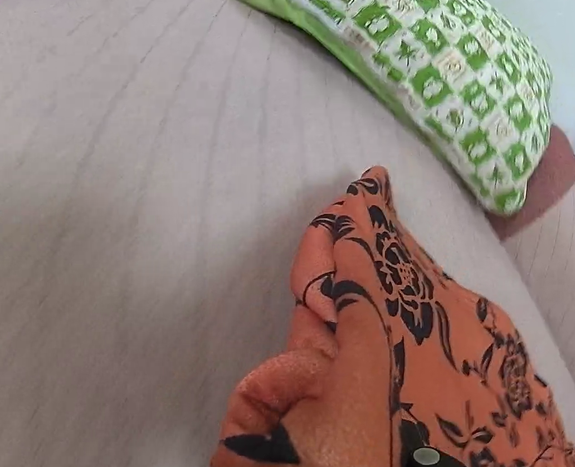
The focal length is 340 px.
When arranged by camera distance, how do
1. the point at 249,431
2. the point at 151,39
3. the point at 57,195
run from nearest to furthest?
the point at 249,431
the point at 57,195
the point at 151,39

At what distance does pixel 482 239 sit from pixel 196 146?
357 mm

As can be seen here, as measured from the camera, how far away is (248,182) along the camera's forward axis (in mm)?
187

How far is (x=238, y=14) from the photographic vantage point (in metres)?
0.305

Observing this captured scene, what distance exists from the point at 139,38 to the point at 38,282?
19.1cm

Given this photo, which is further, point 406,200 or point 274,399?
point 406,200

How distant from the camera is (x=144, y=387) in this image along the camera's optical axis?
10.4 centimetres

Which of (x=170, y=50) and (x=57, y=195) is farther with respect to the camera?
(x=170, y=50)

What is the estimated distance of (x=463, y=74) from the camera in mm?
306

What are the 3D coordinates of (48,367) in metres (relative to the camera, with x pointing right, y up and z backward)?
(-0.083, -0.039, -0.088)

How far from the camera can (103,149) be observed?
0.476 feet

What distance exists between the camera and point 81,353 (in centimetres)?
9.8

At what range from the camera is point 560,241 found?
425 mm

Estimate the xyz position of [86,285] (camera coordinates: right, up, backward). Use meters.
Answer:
(-0.076, -0.015, -0.111)

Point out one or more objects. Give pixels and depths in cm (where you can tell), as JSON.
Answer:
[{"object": "green checked pillow", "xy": [417, 44], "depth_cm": 29.5}, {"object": "orange black-flowered cloth", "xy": [389, 339]}, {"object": "pale quilted sofa seat", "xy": [83, 200], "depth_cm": 12.7}]

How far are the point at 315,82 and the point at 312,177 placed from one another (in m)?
0.135

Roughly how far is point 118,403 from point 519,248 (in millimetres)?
555

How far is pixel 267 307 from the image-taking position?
152mm
